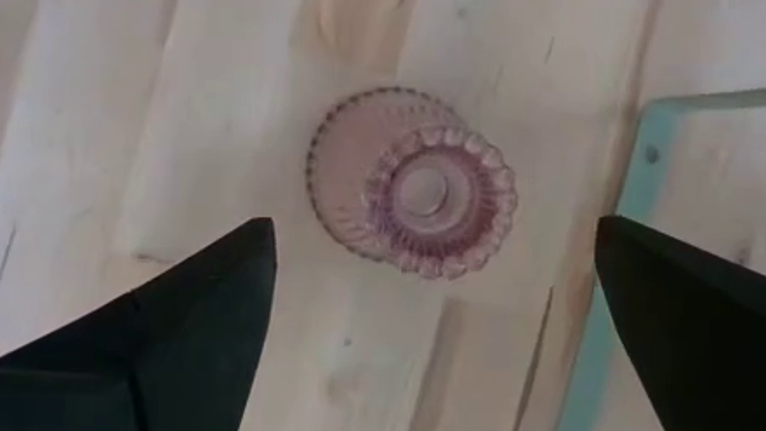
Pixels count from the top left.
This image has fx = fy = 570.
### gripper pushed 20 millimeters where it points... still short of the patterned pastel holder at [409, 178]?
yep

